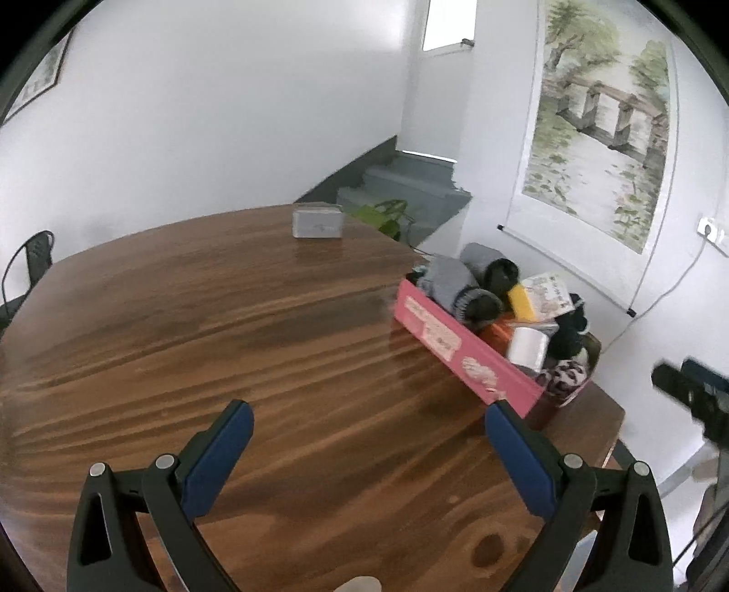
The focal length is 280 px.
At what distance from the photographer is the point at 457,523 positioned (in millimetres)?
163

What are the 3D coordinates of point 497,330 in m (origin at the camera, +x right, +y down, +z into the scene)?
(0.138, 0.010, 0.278)

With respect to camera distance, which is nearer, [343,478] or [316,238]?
[343,478]

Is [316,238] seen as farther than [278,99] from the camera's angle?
No

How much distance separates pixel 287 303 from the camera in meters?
0.372

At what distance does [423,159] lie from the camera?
1.704 meters

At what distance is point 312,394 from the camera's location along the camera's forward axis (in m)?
0.256

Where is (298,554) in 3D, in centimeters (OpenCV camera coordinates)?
(-4.7, 15.7, 13.5)

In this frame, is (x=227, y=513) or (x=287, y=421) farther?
(x=287, y=421)

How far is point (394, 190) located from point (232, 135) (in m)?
1.159

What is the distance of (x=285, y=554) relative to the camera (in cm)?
13.3

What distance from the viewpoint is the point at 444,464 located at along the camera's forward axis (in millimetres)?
206

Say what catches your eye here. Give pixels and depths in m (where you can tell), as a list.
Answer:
- small grey box (317, 222): 0.565 m
- wooden table (228, 328): 0.317 m
- wall scroll (601, 123)
- white roll (528, 347): 0.223 m
- black chair (38, 259)
- pink basket (474, 359): 0.263 m

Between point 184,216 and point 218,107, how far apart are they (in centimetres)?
78.7

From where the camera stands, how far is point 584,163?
74.9 centimetres

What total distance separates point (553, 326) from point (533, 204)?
1.150 metres

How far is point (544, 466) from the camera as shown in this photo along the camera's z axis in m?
0.060

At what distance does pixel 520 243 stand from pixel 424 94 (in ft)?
4.487
